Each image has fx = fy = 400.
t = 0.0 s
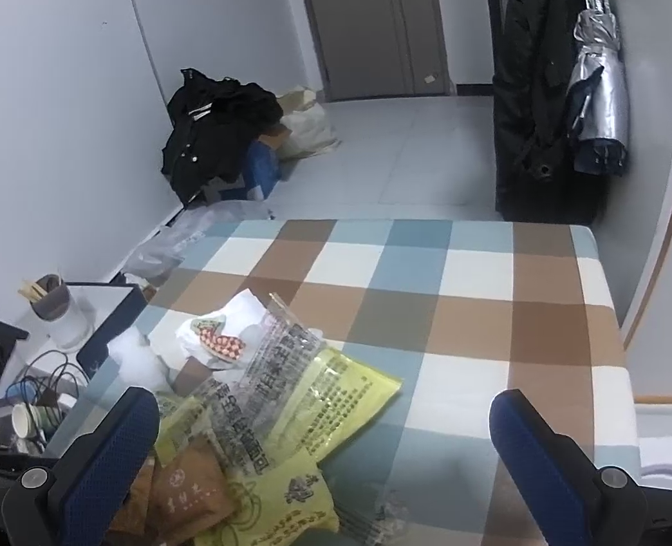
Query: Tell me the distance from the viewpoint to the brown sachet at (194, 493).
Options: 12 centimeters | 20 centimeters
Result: 20 centimeters
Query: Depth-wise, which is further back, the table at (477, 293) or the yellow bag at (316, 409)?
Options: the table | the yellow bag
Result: the table
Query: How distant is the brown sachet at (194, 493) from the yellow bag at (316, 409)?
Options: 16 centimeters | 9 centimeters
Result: 9 centimeters
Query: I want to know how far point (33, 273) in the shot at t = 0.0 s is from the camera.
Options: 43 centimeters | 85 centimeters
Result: 85 centimeters
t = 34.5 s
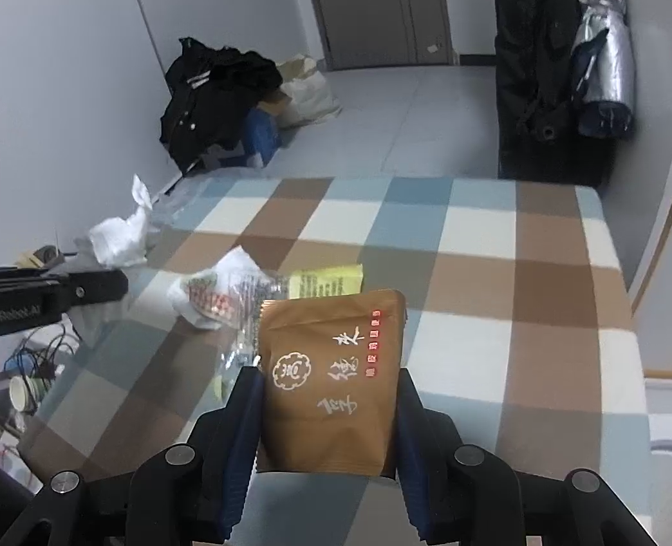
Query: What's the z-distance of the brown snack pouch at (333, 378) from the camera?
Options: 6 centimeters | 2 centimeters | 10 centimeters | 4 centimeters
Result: 10 centimeters
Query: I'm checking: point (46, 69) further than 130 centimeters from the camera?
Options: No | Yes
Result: No
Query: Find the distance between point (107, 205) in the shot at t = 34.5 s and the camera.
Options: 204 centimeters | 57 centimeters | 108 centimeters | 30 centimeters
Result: 108 centimeters
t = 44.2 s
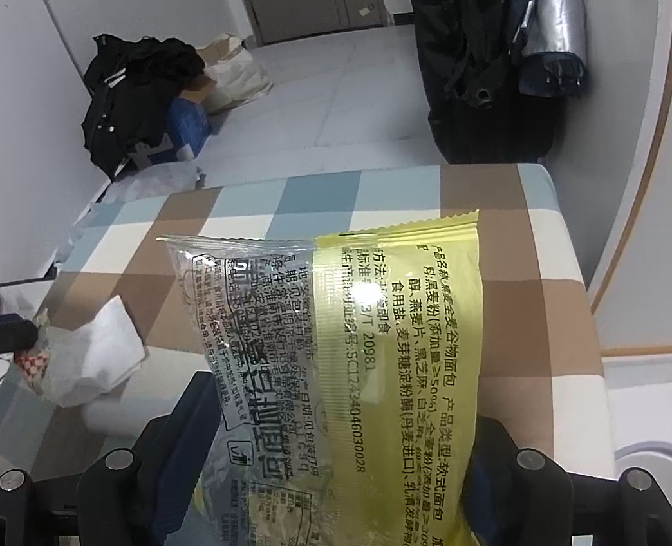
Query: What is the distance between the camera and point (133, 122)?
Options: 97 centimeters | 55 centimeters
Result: 97 centimeters
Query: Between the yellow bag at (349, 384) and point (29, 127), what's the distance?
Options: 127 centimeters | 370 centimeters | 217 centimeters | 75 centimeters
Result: 127 centimeters
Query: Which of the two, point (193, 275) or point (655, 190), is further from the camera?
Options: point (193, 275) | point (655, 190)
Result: point (655, 190)
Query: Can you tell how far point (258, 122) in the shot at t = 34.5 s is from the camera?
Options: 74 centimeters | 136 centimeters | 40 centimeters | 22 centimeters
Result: 136 centimeters
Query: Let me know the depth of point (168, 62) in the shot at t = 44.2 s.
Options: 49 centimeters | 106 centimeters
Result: 106 centimeters
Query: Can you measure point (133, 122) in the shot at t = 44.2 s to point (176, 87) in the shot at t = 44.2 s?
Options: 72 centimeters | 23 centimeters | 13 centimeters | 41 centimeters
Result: 23 centimeters
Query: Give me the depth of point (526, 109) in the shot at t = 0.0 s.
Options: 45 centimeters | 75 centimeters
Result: 45 centimeters
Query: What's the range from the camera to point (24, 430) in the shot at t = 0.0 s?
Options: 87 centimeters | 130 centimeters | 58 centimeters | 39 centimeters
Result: 58 centimeters
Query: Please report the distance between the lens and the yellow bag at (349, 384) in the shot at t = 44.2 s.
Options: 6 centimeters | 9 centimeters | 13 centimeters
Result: 9 centimeters
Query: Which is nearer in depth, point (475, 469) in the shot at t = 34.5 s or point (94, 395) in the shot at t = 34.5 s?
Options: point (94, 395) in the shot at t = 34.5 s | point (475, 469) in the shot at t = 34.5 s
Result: point (475, 469) in the shot at t = 34.5 s
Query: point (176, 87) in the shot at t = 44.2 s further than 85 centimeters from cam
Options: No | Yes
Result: Yes
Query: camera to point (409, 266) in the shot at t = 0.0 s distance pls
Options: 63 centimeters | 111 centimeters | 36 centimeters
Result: 36 centimeters
